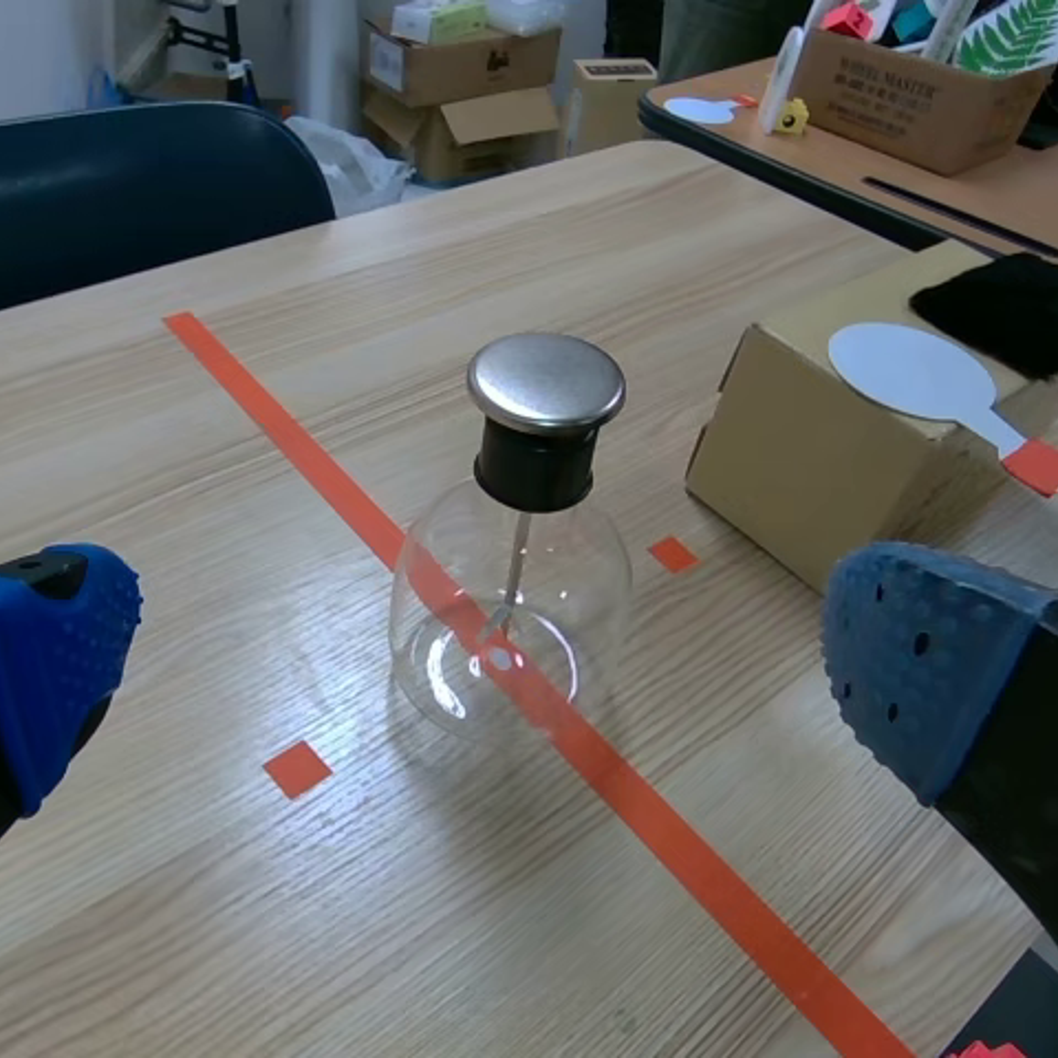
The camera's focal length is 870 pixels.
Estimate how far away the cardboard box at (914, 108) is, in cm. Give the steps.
Actual size ≈ 21.4 cm
Endpoints: (793, 88), (1023, 126)
Size in the image = √((1023 - 793)² + (126 - 88)²) = 233 px
Depth = focal length × actual size / size in the image = 870 × 21.4 / 233 = 79.9 cm
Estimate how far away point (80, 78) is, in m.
1.80
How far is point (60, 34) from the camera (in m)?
1.73
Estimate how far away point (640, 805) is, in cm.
34.0
